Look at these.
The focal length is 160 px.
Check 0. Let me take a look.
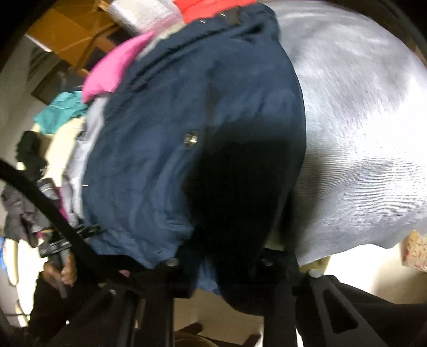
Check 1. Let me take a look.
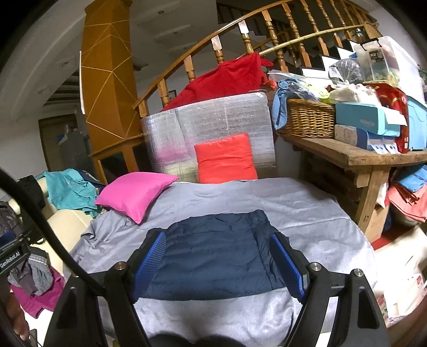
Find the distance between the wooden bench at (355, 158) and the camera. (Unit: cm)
Estimated at 39.9 cm.
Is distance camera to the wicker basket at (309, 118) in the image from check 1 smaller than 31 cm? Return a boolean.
False
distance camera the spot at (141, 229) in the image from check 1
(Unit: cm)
Maybe 70.7 cm.
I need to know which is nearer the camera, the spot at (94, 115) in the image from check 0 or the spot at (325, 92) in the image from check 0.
The spot at (325, 92) in the image from check 0 is closer.
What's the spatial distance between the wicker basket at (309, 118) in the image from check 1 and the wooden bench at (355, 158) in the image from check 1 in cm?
Around 38.5 cm.
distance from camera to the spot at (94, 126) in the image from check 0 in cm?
That's 61.4 cm.
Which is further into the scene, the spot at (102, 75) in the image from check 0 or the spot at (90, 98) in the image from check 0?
The spot at (90, 98) in the image from check 0 is deeper.
